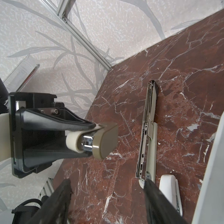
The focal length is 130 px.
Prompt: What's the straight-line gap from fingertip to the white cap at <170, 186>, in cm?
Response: 18.0 cm

